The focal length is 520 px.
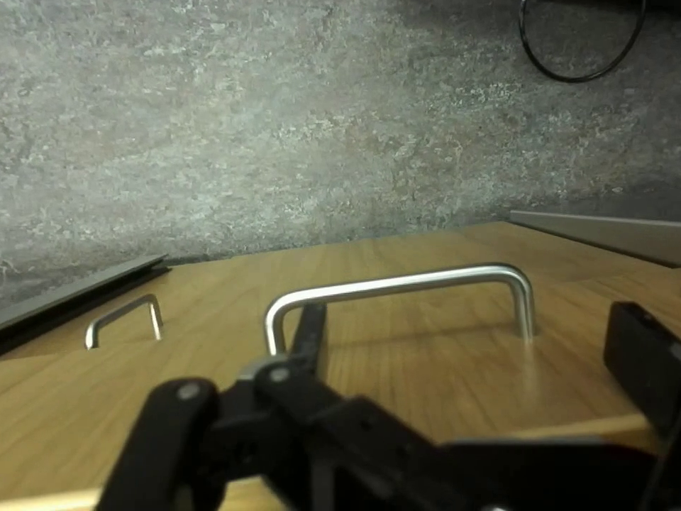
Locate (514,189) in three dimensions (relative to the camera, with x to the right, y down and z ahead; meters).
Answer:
(0.317, -0.120, 0.934)

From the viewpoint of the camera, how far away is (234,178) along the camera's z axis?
0.949 meters

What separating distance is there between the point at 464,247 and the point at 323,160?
1.238 ft

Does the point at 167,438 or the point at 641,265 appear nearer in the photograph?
the point at 167,438

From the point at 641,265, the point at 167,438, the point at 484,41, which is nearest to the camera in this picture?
the point at 167,438

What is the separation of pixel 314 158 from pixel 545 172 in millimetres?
418

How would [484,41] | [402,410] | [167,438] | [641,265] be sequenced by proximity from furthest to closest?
[484,41] > [641,265] > [402,410] > [167,438]

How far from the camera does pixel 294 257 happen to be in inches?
29.76

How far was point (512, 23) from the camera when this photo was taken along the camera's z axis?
89.7 cm

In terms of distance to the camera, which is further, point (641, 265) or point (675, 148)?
point (675, 148)

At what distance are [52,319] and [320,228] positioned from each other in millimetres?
528

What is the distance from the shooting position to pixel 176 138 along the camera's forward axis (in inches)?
37.15

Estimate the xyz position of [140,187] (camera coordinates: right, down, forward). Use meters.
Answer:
(-0.359, -0.122, 0.957)

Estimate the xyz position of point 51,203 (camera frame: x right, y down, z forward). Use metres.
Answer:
(-0.522, -0.094, 0.967)

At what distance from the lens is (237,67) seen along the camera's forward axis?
924mm

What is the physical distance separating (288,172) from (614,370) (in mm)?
833

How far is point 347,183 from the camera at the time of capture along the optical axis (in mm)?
942

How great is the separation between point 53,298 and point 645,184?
94.4cm

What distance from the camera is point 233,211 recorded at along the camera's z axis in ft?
3.138

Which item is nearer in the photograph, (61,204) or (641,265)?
(641,265)

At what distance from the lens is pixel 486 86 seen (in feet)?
2.992

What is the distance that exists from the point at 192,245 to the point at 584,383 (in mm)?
884

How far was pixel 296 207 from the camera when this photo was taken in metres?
0.951
